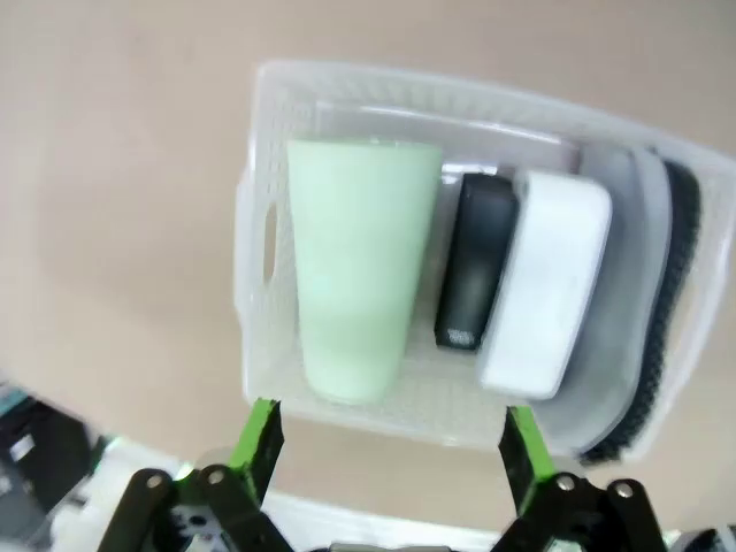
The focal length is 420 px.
depth of pixel (52, 51) (inches): 11.8
lens-to-pale green cup seen at (358, 263) distance (inches): 7.8
pixel (591, 51) camera depth (inches): 8.3
lens-to-grey pouch seen at (626, 277) distance (inches): 7.8
the pale green cup seen at (358, 263) to the small white box seen at (550, 282) dist (inches): 4.2
the small white box seen at (550, 282) z distance from camera (inches): 8.4
front-most of the black stapler seen at (477, 263), pixel (171, 335): black stapler seen at (477, 263)
distance camera to pixel (405, 192) (inches): 7.3
